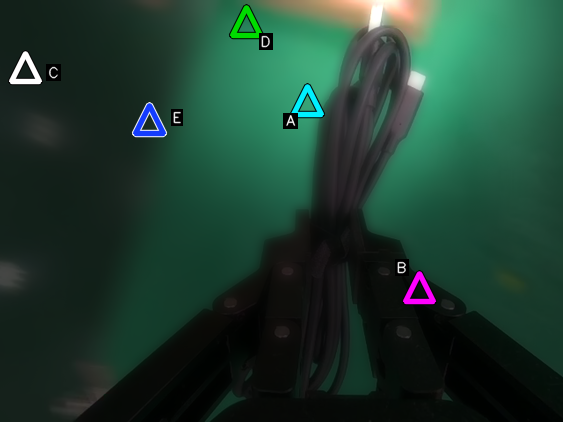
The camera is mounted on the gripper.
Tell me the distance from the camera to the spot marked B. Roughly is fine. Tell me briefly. Maybe 11 centimetres.
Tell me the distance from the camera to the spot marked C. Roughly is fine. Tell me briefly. Somewhere near 47 centimetres.
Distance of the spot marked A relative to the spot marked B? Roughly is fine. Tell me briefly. Approximately 25 centimetres.
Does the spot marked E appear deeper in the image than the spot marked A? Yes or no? Yes.
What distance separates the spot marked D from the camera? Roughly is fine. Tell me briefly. Maybe 35 centimetres.
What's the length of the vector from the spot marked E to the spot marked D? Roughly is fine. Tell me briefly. It comes to 14 centimetres.
